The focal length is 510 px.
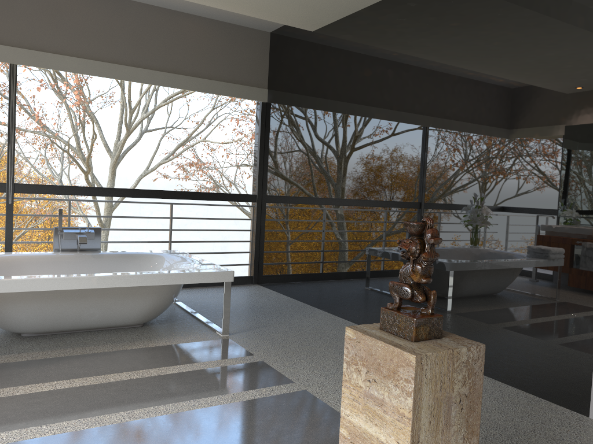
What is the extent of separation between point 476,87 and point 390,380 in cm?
255

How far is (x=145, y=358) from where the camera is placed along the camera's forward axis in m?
3.34

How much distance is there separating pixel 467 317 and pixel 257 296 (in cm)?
256

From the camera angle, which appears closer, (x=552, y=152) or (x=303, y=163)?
(x=552, y=152)

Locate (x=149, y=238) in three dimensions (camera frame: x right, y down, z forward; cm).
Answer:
(-203, 30, 710)

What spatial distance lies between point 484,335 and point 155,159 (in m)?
5.22

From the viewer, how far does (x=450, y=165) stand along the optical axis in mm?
3635

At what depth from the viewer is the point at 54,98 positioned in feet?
21.6

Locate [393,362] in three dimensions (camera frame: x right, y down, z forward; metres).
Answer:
(0.28, 0.42, 1.49)

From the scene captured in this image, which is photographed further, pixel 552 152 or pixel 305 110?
pixel 305 110

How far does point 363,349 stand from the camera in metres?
1.61

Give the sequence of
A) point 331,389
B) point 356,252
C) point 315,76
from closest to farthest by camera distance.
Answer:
point 331,389
point 356,252
point 315,76

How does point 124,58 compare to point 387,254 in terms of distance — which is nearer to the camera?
point 387,254

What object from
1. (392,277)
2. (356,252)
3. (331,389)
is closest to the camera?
(331,389)

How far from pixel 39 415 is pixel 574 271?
2875mm

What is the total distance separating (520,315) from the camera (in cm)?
313

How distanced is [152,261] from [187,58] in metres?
2.30

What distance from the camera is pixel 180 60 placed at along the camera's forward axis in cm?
552

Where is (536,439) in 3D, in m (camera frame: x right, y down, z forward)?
(1.16, 1.07, 2.48)

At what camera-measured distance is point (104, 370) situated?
3.10m

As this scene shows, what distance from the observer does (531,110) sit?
309cm

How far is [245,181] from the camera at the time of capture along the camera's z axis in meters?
8.18

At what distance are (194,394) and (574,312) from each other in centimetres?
214
